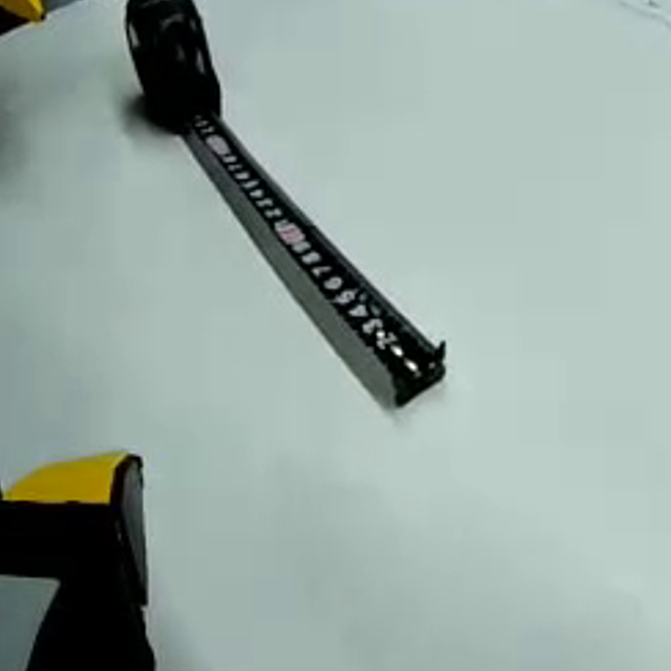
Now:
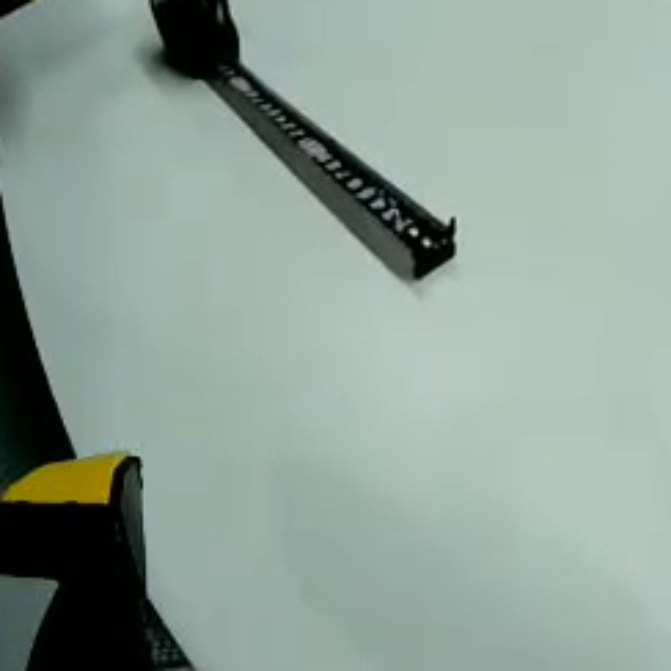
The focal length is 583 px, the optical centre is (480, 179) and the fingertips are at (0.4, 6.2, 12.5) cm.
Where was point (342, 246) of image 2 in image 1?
[319, 352]
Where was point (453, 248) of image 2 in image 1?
[441, 372]
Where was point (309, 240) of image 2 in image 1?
[284, 335]
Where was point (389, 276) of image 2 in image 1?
[368, 398]
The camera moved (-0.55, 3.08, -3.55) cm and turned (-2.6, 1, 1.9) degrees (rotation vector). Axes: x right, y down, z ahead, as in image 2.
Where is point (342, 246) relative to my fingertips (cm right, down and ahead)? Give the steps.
Same point in image 1: (319, 352)
Lens distortion: too large to triangulate
Estimated depth ~ 26.4 cm
Right of the camera ~ -6.4 cm
Down from the camera ~ 3.1 cm
Offset = (right, down, depth) - fingertips = (-6.4, 3.1, 26.4) - (0.4, 6.2, 12.5) = (-6.8, -3.1, 13.9) cm
Between the fingers? no
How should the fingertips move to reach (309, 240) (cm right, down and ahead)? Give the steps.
Same point in image 1: (284, 335)
Lens distortion: too large to triangulate
Estimated depth ~ 26.7 cm
Right of the camera ~ -8.1 cm
Down from the camera ~ 2.9 cm
Offset = (right, down, depth) - fingertips = (-8.1, 2.9, 26.7) - (0.4, 6.2, 12.5) = (-8.5, -3.3, 14.2) cm
Between the fingers? no
